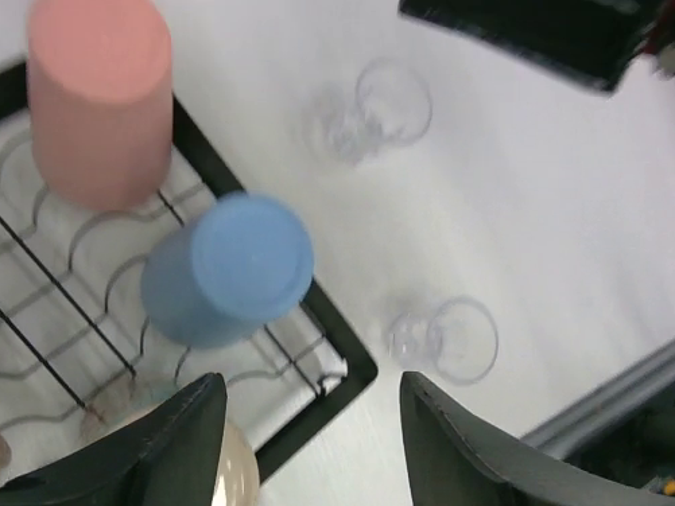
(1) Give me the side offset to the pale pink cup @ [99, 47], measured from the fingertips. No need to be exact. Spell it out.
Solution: Four inches to the left
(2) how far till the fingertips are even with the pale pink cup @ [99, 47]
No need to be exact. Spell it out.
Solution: Six inches
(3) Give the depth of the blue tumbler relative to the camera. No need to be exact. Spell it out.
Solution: Ten inches
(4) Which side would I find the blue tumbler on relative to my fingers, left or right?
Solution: Left
